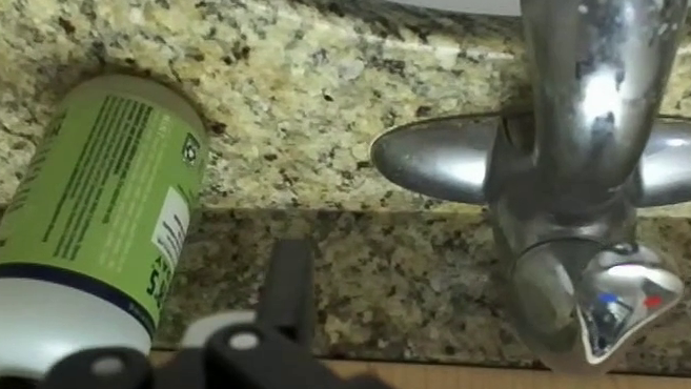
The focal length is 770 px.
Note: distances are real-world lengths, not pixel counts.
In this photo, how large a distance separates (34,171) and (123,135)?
0.117 ft

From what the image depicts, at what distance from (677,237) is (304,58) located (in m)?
0.191

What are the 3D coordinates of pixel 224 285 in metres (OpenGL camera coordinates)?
(-0.058, -0.044, -0.377)

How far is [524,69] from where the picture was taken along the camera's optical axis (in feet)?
0.984

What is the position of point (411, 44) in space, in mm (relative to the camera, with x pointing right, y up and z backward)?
(26, 58, -298)

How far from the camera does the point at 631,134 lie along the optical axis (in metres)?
0.228

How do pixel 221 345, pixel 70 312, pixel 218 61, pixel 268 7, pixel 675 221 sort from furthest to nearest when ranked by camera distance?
pixel 675 221
pixel 218 61
pixel 268 7
pixel 70 312
pixel 221 345

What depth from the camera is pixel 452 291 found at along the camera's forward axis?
13.85 inches

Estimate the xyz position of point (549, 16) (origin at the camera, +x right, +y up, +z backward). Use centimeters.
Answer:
(5.7, 5.0, -21.2)

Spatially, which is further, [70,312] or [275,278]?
[70,312]

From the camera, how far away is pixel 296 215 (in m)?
0.390

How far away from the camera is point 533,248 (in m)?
0.279

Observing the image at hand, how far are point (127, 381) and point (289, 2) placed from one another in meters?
0.211

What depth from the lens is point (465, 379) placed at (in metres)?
0.328

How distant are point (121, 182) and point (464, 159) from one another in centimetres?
13.9

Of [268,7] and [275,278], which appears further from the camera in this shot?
[268,7]

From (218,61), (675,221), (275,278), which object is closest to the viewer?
(275,278)

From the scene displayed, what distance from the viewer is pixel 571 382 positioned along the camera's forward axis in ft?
1.058

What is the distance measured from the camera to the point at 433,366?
1.094 feet

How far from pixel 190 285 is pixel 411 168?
0.126 metres

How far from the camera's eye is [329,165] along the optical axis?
1.189ft

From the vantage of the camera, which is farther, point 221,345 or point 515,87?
point 515,87

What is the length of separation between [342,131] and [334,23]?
0.060m
